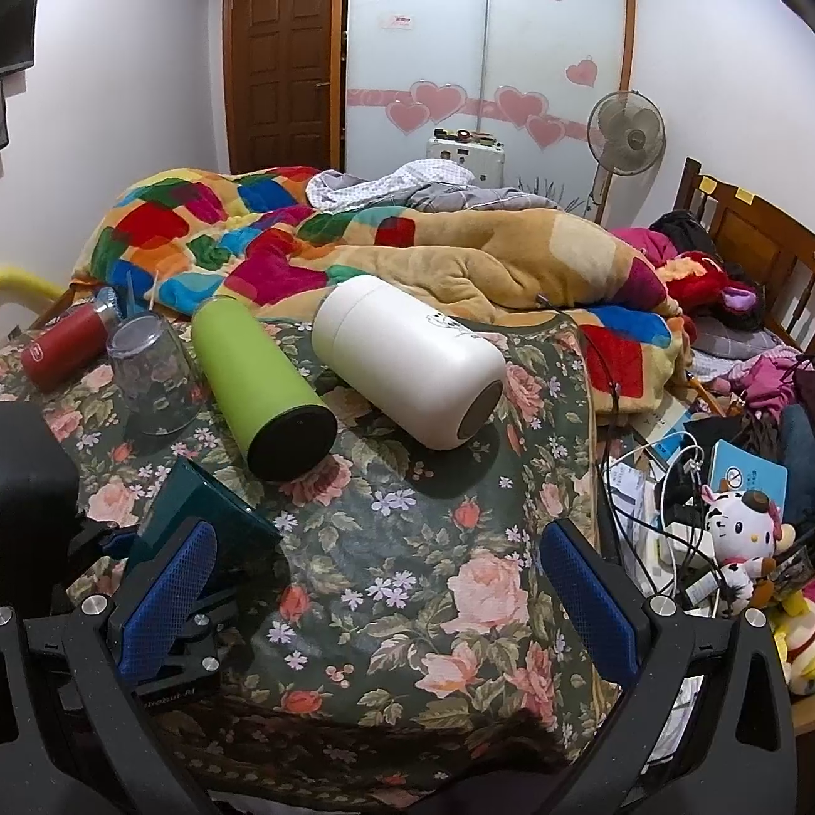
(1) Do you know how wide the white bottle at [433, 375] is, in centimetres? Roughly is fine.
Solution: 8 cm
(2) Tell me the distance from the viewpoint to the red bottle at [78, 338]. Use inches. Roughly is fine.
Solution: 13 in
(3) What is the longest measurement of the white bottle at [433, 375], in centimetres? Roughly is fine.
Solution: 14 cm
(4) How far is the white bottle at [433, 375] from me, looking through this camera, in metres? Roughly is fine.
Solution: 0.23 m
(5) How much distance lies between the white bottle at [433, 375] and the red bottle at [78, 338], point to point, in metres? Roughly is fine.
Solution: 0.37 m
